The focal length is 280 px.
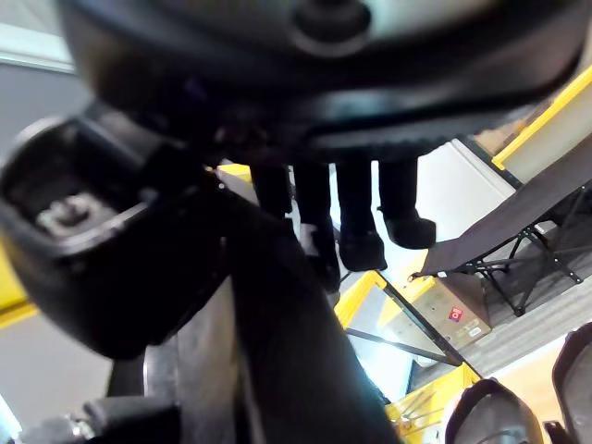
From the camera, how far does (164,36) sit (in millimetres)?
42

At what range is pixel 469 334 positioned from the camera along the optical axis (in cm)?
163.7

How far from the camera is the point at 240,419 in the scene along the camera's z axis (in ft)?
0.208

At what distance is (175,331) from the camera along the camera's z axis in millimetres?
66

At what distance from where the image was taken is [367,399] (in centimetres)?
6.8

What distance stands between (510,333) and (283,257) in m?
1.752

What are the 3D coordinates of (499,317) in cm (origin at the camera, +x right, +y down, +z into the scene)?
(108.5, 48.8, 155.7)

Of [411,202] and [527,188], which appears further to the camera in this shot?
[527,188]

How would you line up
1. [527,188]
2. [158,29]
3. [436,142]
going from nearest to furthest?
[158,29], [436,142], [527,188]

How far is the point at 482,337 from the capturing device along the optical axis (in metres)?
1.550

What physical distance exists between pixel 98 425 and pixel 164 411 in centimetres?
1.9

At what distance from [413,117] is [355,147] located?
0.013m

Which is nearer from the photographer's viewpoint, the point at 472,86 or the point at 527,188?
the point at 472,86

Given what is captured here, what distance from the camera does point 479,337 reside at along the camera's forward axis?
1.569m

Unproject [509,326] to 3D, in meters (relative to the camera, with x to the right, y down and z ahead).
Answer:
(1.056, 0.494, 1.440)

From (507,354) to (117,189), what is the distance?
168.6 centimetres

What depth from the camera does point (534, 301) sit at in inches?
56.79

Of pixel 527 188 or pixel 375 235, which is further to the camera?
pixel 527 188

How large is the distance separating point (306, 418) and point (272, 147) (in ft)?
0.195

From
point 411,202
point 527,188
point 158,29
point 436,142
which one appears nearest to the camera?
point 158,29

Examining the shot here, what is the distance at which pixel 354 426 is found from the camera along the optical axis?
63 mm

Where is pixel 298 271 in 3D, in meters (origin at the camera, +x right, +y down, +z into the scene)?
(-0.001, 0.011, 0.076)
